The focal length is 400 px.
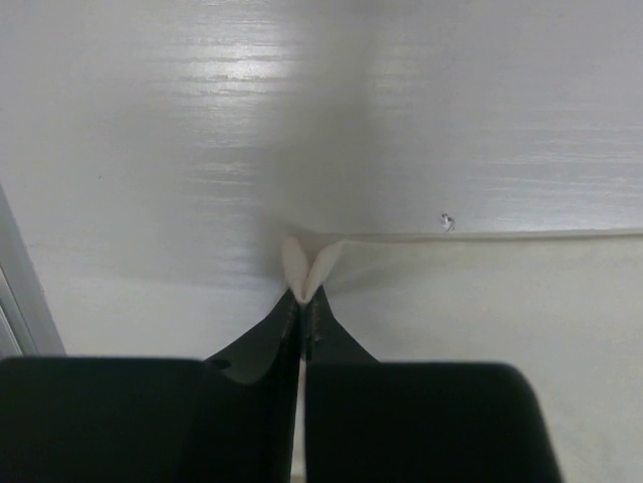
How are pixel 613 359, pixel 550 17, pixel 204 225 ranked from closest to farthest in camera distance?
1. pixel 550 17
2. pixel 204 225
3. pixel 613 359

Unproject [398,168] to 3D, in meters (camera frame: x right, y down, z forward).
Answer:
(0.025, -0.025, 0.127)

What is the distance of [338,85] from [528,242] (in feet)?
0.28

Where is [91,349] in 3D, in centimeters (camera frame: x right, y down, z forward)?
(-9.7, 4.4, 16.5)

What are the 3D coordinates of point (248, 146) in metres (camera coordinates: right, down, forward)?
(-0.023, -0.031, 0.124)

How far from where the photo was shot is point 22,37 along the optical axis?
0.11 metres

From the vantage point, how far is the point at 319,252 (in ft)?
0.46

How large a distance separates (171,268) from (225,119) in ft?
0.19

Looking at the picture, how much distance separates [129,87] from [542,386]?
19.5 cm

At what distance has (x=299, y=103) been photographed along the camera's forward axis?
11.8 centimetres

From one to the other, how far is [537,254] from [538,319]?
3.0 cm

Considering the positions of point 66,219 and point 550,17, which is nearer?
point 550,17

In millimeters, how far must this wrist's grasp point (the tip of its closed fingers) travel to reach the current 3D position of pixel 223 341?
42

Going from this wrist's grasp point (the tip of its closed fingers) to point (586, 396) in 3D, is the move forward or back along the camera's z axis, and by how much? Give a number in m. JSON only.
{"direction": "forward", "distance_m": 0.022}

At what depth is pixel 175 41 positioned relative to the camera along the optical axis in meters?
0.11

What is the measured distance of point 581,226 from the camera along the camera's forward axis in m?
0.13

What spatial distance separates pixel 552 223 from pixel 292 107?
9.5 centimetres

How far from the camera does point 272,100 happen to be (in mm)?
118

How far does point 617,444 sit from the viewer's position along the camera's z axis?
0.19 m

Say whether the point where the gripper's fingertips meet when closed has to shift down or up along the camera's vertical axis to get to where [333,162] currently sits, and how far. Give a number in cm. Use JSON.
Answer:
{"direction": "up", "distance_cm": 4.3}

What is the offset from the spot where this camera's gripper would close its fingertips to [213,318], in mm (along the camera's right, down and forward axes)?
(-36, 12, 5)

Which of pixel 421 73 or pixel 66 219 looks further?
pixel 66 219

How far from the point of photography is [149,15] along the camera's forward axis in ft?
0.36

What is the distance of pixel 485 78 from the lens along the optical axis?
114mm

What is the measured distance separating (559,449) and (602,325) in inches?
2.94

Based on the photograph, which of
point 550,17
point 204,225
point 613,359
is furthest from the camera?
point 613,359
